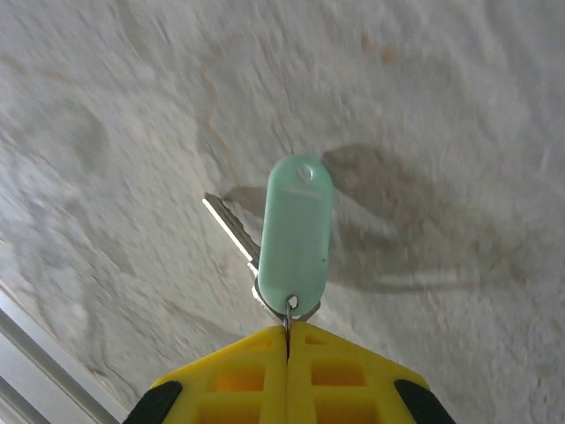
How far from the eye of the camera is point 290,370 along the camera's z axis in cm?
6.8

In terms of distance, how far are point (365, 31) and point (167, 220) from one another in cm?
9.1

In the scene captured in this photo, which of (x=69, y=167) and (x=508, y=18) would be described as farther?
(x=69, y=167)

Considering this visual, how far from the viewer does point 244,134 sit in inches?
4.50

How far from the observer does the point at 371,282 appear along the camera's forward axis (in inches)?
4.66

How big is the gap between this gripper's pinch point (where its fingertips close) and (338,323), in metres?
0.036

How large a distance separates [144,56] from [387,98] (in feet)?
0.264

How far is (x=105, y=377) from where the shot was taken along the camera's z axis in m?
0.147

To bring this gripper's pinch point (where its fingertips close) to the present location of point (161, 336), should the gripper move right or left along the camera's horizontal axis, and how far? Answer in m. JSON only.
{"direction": "left", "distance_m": 0.050}

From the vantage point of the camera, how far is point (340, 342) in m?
0.080

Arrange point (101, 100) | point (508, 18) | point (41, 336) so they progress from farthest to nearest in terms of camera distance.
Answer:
point (41, 336), point (101, 100), point (508, 18)

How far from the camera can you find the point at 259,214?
0.392 ft

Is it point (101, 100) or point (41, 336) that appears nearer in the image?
point (101, 100)

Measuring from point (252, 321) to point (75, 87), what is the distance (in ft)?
0.346

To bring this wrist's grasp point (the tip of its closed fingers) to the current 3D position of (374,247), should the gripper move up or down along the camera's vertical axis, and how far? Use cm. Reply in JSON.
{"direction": "up", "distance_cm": 2.4}

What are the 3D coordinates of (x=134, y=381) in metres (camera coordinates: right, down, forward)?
(-0.063, 0.072, 0.145)

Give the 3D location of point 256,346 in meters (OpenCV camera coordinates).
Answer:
(-0.006, 0.031, 0.080)

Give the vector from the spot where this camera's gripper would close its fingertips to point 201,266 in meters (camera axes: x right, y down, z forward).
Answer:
(-0.031, -0.015, 0.034)

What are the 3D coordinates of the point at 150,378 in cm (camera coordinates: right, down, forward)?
(-5.6, 7.0, 14.3)

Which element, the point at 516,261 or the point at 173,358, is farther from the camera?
the point at 173,358

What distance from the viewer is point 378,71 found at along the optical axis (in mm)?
104

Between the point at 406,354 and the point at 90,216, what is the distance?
128 mm

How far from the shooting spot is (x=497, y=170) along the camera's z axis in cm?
10.4

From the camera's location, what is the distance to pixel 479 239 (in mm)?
109

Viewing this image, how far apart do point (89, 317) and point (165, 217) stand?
0.190 ft

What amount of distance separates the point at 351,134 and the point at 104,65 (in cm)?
8.7

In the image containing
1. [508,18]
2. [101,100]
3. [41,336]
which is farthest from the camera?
[41,336]
